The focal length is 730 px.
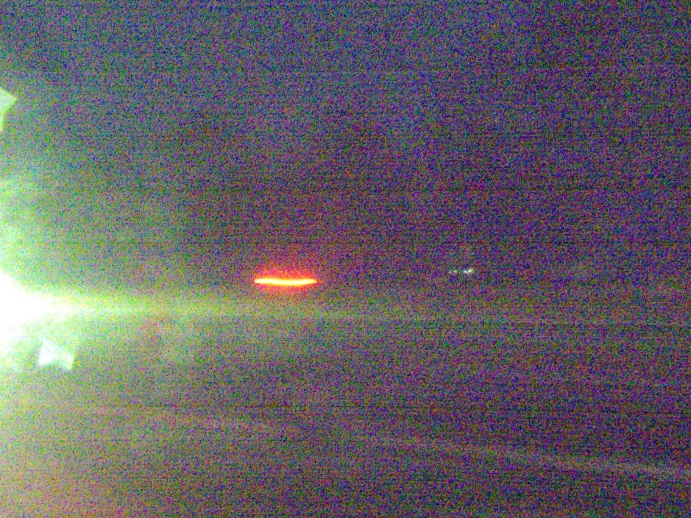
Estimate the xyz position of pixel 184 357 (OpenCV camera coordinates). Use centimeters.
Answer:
(-253, 151, 1127)

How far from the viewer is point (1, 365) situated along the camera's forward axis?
1028cm

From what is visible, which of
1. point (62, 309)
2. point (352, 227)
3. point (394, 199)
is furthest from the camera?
point (394, 199)

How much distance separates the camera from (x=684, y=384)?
8789 millimetres

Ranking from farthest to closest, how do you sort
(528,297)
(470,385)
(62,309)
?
(62,309) > (528,297) > (470,385)

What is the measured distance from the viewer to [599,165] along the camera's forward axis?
46.2 m

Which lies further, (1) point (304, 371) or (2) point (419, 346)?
(2) point (419, 346)

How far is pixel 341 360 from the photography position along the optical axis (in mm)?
10767

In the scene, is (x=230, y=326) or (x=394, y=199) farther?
(x=394, y=199)

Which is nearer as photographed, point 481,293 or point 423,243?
point 481,293

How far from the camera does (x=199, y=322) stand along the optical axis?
17.5 meters

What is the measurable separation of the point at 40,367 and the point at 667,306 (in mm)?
12909

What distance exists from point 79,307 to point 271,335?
10736 millimetres

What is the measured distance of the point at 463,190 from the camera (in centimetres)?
5217

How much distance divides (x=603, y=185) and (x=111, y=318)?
33.3m

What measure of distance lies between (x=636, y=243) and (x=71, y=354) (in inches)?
1882

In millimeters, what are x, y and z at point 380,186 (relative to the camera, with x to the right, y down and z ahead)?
(3082, -6841, 73138)

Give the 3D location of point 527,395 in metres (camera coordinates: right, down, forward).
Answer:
(1.84, 1.39, 8.14)

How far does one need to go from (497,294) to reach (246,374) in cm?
990

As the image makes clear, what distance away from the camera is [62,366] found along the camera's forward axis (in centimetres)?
1031

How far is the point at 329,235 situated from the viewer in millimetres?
51784

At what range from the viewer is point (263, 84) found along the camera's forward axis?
70.0 inches

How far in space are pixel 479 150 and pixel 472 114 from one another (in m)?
2.81
